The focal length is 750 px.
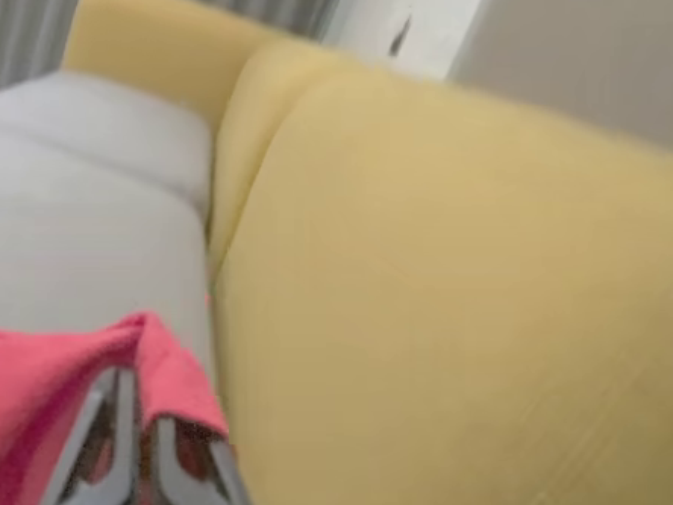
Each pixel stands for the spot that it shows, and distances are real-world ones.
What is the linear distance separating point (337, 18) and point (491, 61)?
5.694ft

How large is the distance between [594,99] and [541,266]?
0.760 metres

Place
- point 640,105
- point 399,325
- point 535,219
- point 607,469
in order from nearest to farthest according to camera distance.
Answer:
1. point 607,469
2. point 535,219
3. point 399,325
4. point 640,105

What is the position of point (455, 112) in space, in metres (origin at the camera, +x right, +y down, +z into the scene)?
(0.096, -0.118, 0.708)

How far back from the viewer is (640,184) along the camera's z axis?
44.3 centimetres

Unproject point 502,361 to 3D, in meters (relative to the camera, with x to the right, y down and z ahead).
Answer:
(0.081, 0.057, 0.413)

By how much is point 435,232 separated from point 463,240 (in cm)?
4.1

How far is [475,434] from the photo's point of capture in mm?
402

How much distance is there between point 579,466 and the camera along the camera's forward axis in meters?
0.349

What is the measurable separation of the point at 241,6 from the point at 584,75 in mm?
2489

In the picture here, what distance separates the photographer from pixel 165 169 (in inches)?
58.14

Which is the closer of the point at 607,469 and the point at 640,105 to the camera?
the point at 607,469

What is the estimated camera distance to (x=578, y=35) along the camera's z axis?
1248 millimetres

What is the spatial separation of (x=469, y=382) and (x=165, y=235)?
0.669m

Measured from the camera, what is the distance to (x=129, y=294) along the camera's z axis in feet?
2.524

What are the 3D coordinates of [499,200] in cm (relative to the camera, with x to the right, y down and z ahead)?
(9.8, -3.1, 52.0)

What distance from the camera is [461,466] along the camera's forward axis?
399 millimetres

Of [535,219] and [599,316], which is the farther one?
[535,219]

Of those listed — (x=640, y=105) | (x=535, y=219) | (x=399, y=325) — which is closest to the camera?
(x=535, y=219)

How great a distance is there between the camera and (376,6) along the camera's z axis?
2553mm

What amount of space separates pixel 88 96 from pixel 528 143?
5.446 ft

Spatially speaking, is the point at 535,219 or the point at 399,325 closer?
the point at 535,219

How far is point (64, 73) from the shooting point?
229.0cm
